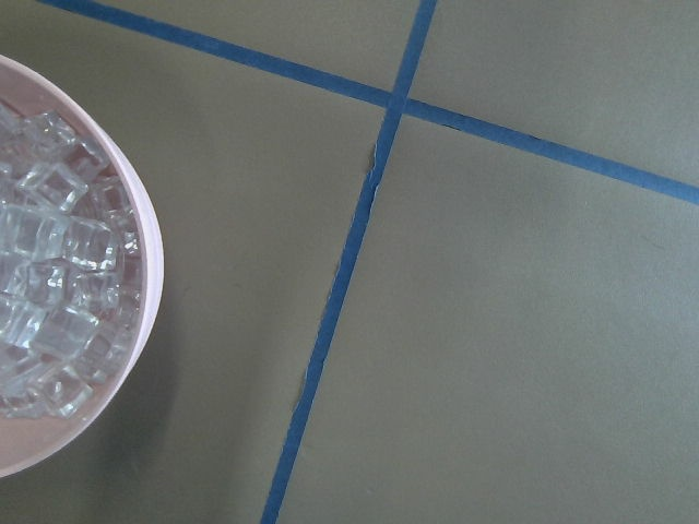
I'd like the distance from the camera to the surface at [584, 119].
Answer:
31.6cm
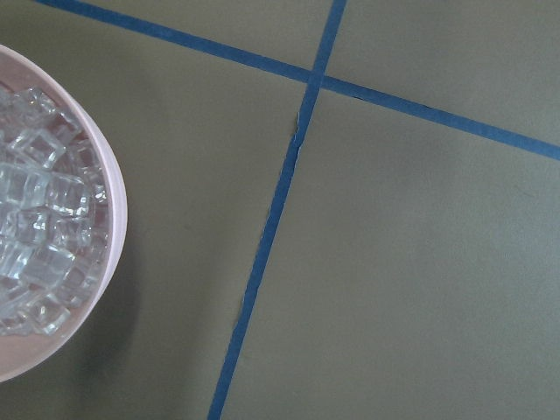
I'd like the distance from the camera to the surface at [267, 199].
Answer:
31.7cm
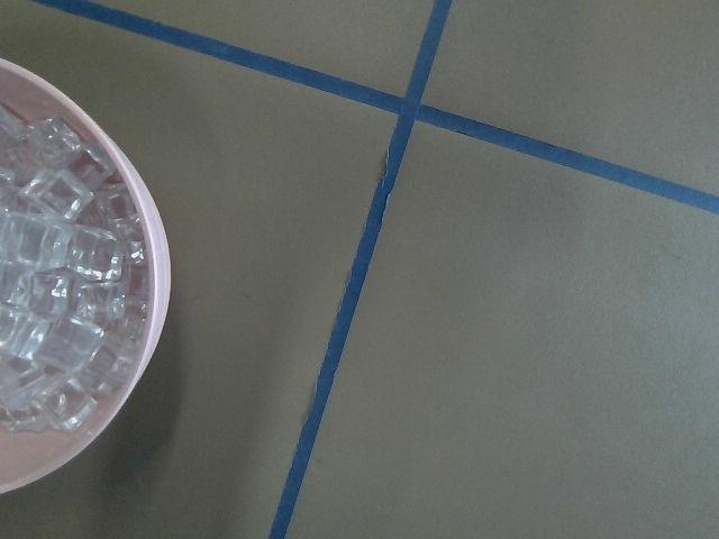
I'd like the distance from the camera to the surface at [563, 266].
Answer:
32.1cm
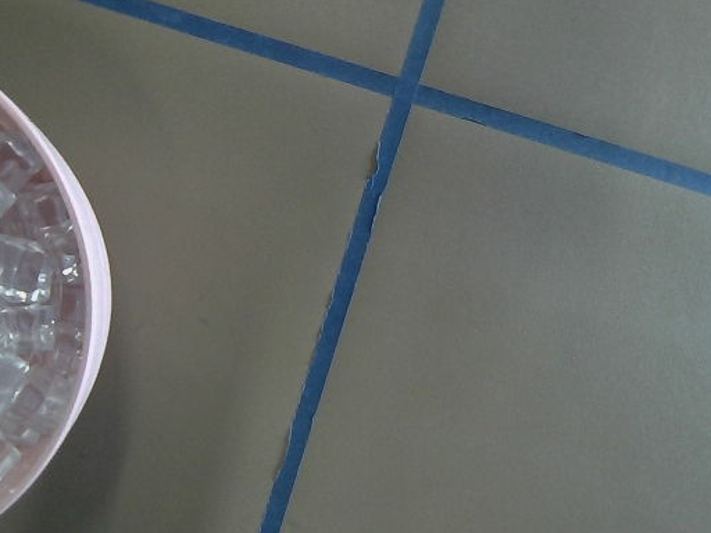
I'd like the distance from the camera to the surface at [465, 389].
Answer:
32.4cm
